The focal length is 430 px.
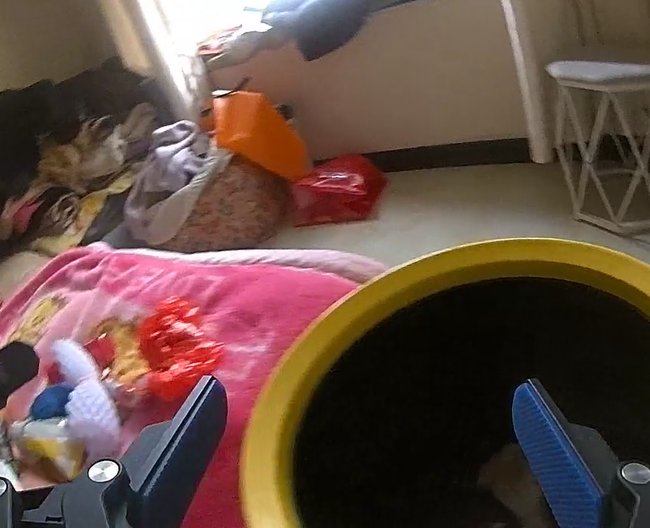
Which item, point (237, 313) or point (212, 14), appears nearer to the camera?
point (237, 313)

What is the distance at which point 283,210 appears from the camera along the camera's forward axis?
167.0 cm

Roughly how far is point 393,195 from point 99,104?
1350 mm

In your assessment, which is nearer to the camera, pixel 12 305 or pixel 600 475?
pixel 600 475

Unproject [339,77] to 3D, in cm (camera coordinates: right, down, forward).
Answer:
(4.2, -69.3, 148.7)

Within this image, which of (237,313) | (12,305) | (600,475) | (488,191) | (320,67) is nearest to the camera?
(600,475)

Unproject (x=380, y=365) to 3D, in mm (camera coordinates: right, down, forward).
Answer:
(37, 70, 287)

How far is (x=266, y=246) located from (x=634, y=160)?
1.287 m

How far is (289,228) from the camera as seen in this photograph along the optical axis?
1.625 metres

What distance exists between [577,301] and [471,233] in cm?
99.3

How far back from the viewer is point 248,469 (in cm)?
21.3

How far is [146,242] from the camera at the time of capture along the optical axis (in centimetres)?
153.7

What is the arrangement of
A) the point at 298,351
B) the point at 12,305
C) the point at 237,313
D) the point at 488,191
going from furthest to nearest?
the point at 488,191, the point at 12,305, the point at 237,313, the point at 298,351

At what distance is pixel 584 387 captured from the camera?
227 millimetres

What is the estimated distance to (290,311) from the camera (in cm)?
35.8

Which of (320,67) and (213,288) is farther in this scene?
(320,67)

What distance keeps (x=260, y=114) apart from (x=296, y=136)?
0.167 m

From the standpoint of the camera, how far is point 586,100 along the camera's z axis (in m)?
0.834

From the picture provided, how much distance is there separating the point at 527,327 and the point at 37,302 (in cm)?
82.7

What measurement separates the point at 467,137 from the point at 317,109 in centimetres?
60.2

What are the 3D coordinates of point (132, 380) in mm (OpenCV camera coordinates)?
(-190, 111, 375)

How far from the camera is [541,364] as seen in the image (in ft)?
0.817

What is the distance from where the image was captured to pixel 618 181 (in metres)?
1.024
